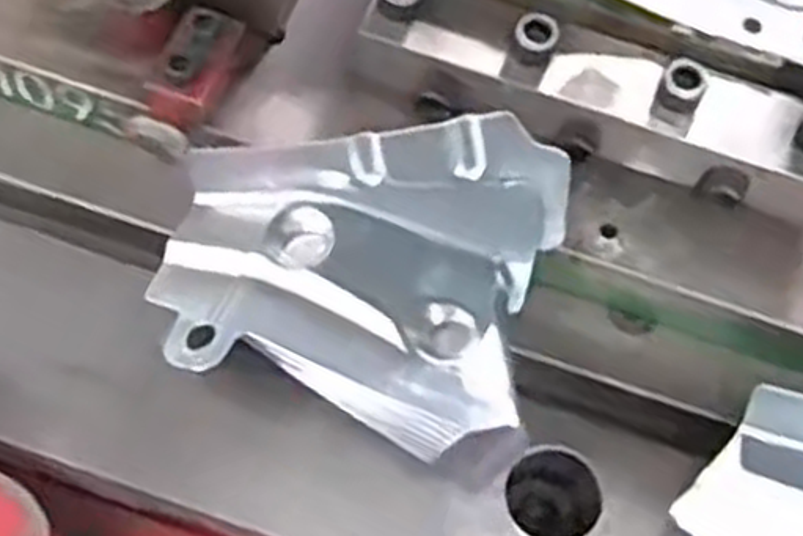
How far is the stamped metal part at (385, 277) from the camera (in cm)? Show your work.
Edge pixels: (146, 299), (526, 299)
Actual size ≈ 19.6 cm
Size in pixels = 526 - 146 = 380 px
Focal length ≈ 1120 px
Depth = focal length * actual size / size in pixels = 1120 * 19.6 / 380 = 57.8 cm
